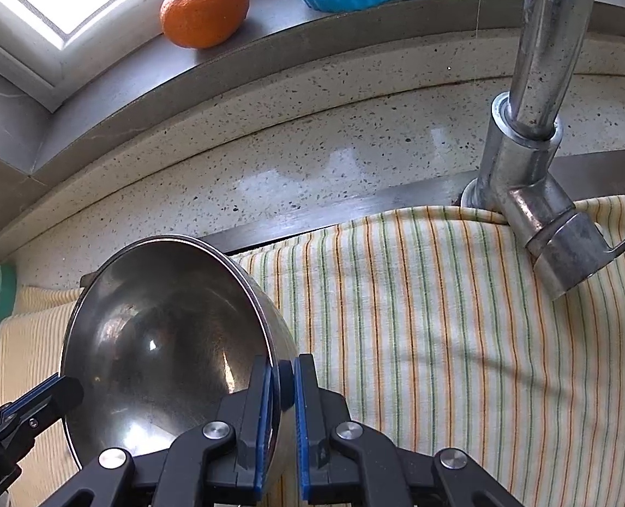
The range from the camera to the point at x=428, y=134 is 24.8 centimeters.
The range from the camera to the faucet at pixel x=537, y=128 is 11.3 centimeters.
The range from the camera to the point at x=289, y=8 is 22.4 centimeters.
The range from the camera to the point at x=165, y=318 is 17.0 centimeters.
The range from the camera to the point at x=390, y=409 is 16.2 centimeters.
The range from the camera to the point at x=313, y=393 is 9.4 centimeters.
